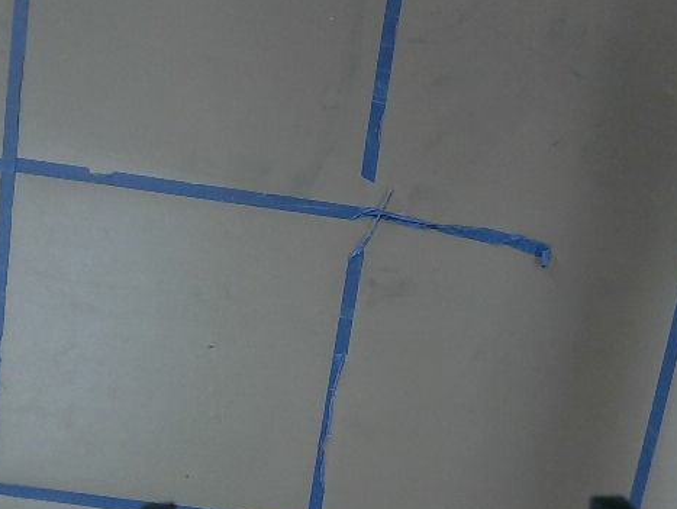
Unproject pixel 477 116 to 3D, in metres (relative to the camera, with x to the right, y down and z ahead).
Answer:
(0.094, -0.093, 0.460)

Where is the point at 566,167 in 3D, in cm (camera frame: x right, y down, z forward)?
(15.6, -6.0, 46.7)

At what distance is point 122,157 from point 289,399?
206mm

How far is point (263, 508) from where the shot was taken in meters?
0.495

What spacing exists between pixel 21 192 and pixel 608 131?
0.403 m

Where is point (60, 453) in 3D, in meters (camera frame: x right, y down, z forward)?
(-0.203, 0.145, 0.485)

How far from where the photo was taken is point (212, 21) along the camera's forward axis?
0.446 metres

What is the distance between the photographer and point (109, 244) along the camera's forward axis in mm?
465

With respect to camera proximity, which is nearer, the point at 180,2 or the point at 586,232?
the point at 180,2

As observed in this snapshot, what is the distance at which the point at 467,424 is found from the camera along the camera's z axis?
1.610ft

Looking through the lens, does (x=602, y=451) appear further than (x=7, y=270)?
Yes

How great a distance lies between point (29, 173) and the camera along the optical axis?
0.457 metres

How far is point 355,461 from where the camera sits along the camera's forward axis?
492mm

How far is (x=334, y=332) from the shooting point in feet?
1.569

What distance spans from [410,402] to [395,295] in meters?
0.081

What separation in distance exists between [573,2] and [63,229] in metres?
0.377

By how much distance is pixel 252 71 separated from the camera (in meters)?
0.452

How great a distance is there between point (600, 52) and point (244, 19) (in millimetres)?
239

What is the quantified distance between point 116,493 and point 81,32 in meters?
0.327

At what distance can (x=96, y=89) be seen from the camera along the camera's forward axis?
0.450 meters
